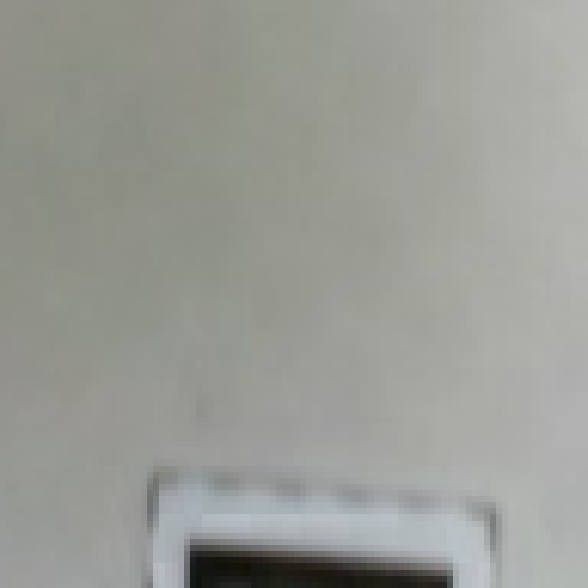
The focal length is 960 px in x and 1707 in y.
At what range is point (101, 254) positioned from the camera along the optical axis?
6.9cm

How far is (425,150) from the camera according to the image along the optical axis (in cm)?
6.9

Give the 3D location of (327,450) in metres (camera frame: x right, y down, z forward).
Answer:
(0.002, 0.006, 0.072)

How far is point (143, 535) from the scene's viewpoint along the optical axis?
0.072 metres

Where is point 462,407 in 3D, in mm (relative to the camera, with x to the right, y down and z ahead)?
(12, 5, 72)

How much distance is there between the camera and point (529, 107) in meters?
0.069

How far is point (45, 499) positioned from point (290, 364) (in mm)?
19

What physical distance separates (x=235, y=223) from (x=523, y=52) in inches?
0.85

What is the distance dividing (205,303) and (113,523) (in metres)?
0.012

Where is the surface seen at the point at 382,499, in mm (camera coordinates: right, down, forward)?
(7, 9, 73)

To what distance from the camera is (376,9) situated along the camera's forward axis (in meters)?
0.068

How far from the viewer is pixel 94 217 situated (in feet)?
0.224

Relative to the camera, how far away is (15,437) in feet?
0.230

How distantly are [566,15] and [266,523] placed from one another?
0.030 m

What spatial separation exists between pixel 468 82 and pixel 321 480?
0.77 inches

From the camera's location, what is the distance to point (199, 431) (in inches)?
2.79

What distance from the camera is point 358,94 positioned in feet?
0.224
